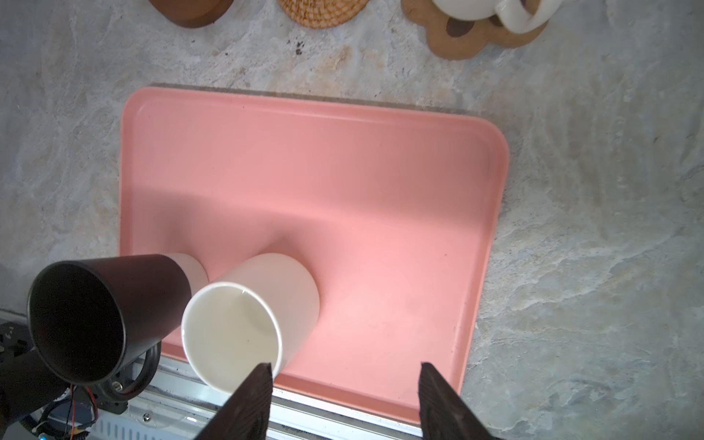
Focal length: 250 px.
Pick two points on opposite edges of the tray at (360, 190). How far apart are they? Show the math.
Real size ~ 39.0 cm
Edge pixels: (119, 236), (484, 273)
Size in the image = sqrt((484 - 119)**2 + (273 - 236)**2) = 367 px
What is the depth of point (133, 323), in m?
0.18
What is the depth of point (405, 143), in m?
0.23
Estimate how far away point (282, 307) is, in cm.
18.2
